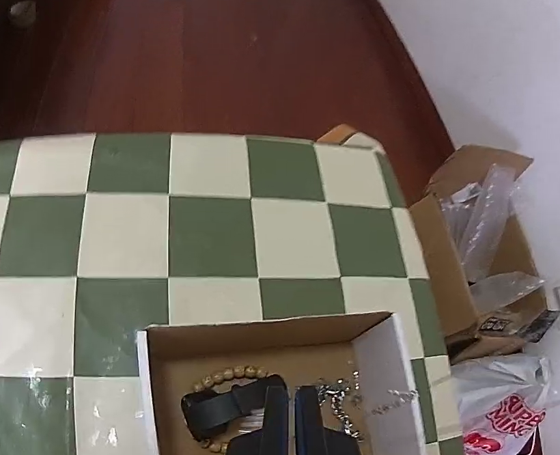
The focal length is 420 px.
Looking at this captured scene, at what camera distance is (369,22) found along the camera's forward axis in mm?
1551

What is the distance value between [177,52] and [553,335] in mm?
1234

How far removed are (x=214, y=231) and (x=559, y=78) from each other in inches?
34.67

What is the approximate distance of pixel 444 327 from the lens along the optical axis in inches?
29.98

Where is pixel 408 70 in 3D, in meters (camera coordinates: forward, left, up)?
(1.351, -0.439, 0.562)

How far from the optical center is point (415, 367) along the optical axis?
358 millimetres

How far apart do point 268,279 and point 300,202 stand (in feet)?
0.30

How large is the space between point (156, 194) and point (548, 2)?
3.307 feet

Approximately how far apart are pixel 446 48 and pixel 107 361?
4.194ft

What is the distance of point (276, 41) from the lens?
1.29 m

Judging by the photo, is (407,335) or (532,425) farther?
(532,425)

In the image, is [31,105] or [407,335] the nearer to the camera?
[407,335]

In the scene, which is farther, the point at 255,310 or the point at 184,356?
the point at 255,310

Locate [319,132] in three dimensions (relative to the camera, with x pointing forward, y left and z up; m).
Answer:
(1.127, -0.108, 0.261)

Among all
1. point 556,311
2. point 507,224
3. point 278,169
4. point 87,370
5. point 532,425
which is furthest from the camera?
point 507,224

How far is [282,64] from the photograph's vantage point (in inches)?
48.58

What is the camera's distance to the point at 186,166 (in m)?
0.39

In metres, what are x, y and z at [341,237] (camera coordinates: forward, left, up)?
(0.404, -0.059, -0.009)

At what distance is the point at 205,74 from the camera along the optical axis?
112.0 centimetres

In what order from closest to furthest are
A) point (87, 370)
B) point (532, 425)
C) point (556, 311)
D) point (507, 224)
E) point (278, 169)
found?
point (87, 370)
point (278, 169)
point (532, 425)
point (556, 311)
point (507, 224)

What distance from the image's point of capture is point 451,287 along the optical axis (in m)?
0.77

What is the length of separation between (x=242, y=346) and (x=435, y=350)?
196 mm

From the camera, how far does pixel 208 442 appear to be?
0.890ft
